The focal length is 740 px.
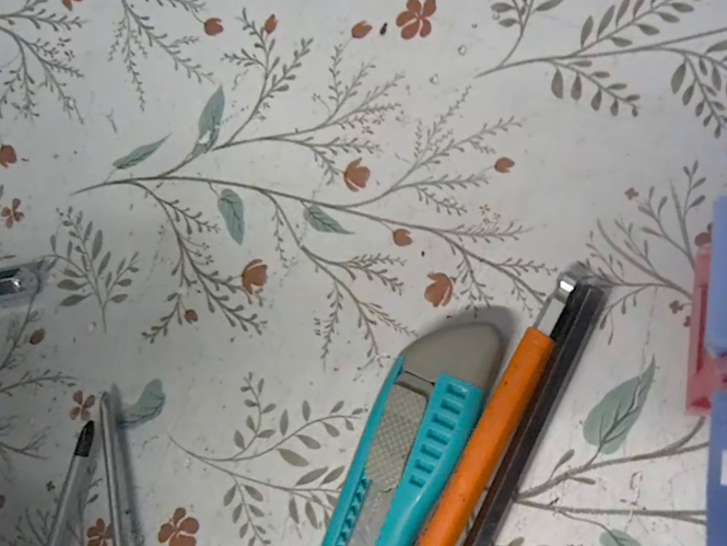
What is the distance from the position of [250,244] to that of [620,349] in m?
0.151

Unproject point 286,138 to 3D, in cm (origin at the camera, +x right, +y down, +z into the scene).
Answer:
(-2.5, -4.7, 31.5)

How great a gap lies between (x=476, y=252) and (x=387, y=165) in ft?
0.162

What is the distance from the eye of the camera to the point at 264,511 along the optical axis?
0.277 meters

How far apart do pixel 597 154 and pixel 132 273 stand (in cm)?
19.2

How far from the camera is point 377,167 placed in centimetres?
29.1

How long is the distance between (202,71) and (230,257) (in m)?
0.078

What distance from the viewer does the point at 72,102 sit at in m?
0.377

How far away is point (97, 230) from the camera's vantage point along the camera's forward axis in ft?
1.153

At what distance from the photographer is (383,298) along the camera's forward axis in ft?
0.903

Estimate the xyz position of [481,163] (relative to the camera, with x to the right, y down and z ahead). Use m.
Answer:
(0.043, -0.036, 0.269)

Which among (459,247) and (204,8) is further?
(204,8)

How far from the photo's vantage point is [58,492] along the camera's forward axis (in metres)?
0.327

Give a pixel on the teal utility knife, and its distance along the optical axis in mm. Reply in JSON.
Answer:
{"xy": [362, 532], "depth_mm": 246}

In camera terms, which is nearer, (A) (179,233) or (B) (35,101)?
(A) (179,233)

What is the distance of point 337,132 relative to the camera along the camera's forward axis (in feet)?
0.998

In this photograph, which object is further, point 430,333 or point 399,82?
point 399,82

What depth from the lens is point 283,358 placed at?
11.42 inches
